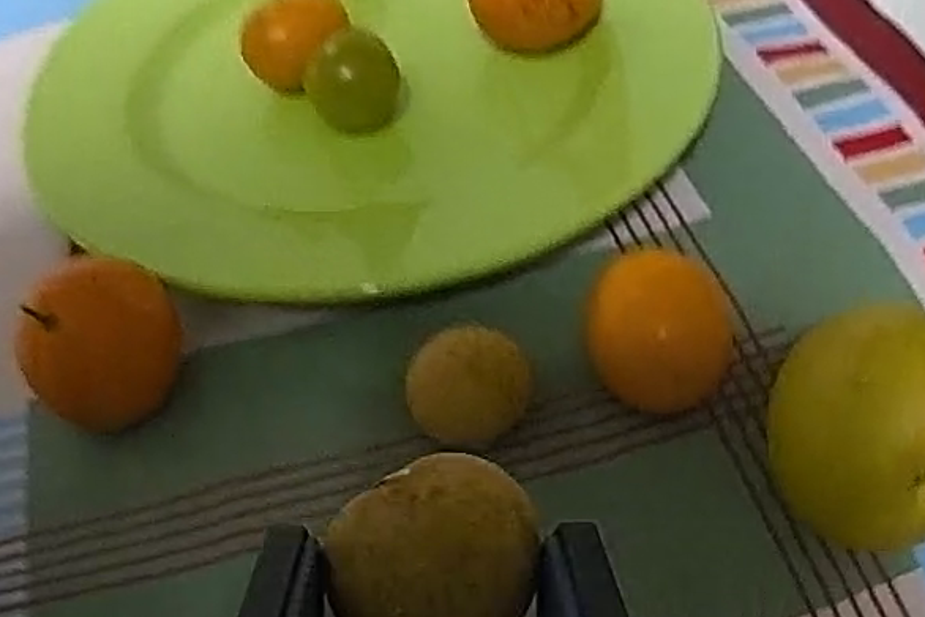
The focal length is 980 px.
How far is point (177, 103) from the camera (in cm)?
30.8
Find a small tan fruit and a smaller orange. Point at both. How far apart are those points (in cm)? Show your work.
Small tan fruit: at (468, 385), depth ≈ 20.3 cm
Smaller orange: at (657, 330), depth ≈ 20.2 cm
Gap across the image ≈ 4.2 cm
Depth gap = 20.3 - 20.2 = 0.1 cm
Total distance = sqrt(gap across the image^2 + depth gap^2) = sqrt(4.2^2 + 0.1^2) = 4.2 cm
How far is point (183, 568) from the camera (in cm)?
20.1
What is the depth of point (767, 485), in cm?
20.0
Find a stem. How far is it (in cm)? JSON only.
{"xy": [35, 313], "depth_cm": 20.6}
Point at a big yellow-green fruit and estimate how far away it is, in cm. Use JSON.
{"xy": [883, 425], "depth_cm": 16.1}
